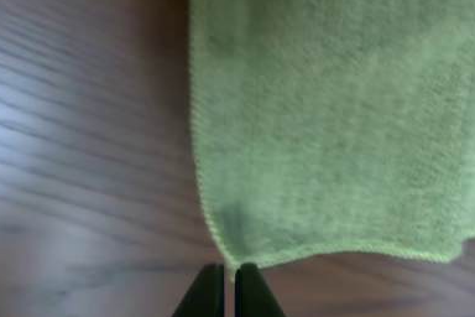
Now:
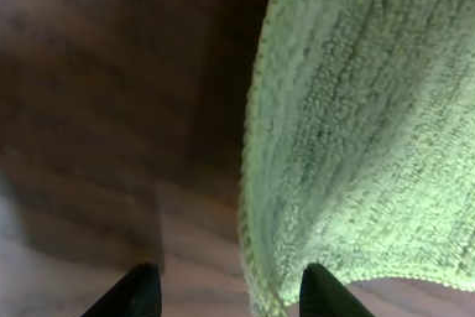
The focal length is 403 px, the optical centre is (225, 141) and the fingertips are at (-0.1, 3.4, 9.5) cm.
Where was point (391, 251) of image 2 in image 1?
[341, 232]
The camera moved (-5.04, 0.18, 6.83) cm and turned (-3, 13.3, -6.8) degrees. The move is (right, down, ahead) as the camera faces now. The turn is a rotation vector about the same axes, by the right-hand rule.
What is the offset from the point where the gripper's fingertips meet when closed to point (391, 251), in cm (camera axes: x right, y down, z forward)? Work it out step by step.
Match in image 1: (341, 232)
Lens distortion: small
Corrected for the turn = (341, 232) rotated by (3, -13.3, 6.8) degrees = (234, 214)
Parallax in x = 234 - 391 = -157 px
Pixels from centre = 234 - 225 = 9 px
Depth = (focal length * move right - pixels from centre * move ahead) / parallax = (403 * (-5.04) - 9 * 6.83) / (-157) = (-2031.12 - 61.47) / (-157) = -2092.59 / (-157) = 13.3 cm
Right of the camera = (x - centre x) * depth / focal length = (391 - 225) * 13.3 / 403 = 5.5 cm
Down from the camera = (y - centre y) * depth / focal length = (251 - 141) * 13.3 / 403 = 3.6 cm
From the fingertips = (right, down, depth) - fingertips = (5.5, 3.6, 13.3) - (-0.1, 3.4, 9.5) = (5.6, 0.2, 3.8) cm
Would the fingertips close on that exact spot? no
